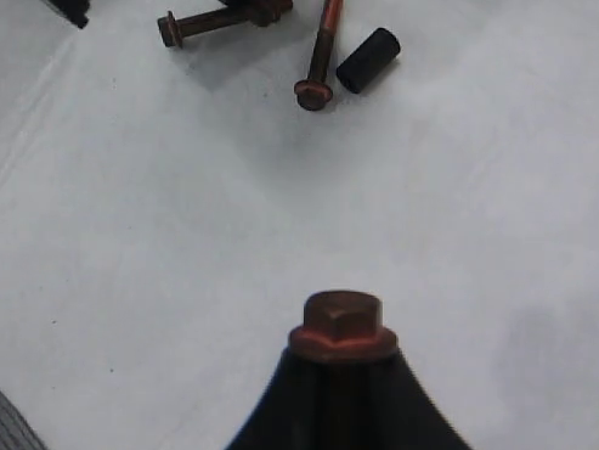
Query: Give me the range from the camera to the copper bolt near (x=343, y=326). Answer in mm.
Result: 97 mm
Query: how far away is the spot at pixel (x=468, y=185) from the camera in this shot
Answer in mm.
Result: 272 mm
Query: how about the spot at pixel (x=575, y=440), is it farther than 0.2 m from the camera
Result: yes
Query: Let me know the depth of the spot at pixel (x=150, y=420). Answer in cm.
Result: 26.6 cm
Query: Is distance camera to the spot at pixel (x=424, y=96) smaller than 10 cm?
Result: no
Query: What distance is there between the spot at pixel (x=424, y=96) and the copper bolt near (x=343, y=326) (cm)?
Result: 20.7 cm
